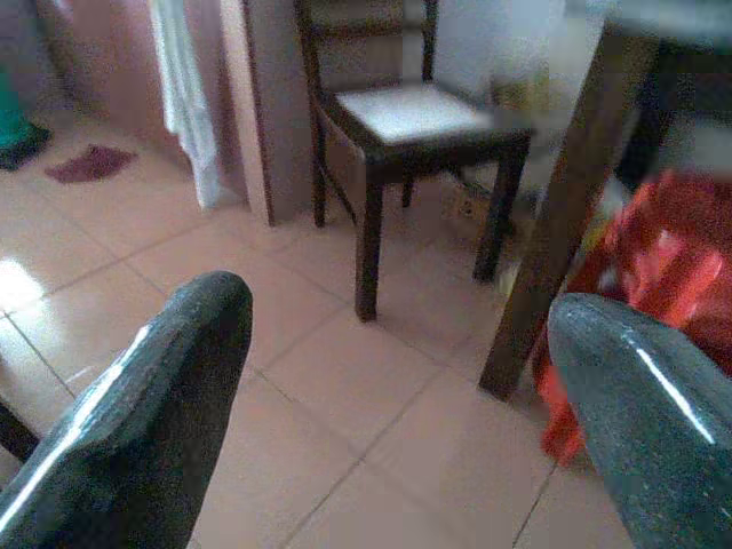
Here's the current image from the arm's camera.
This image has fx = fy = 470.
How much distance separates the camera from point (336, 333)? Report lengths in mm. 1017 mm.
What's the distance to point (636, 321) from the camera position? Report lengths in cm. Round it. 8 cm.
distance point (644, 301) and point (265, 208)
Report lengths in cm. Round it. 95 cm.
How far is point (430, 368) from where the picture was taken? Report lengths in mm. 960 mm.
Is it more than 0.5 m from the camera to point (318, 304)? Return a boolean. True
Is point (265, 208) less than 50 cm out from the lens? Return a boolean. False
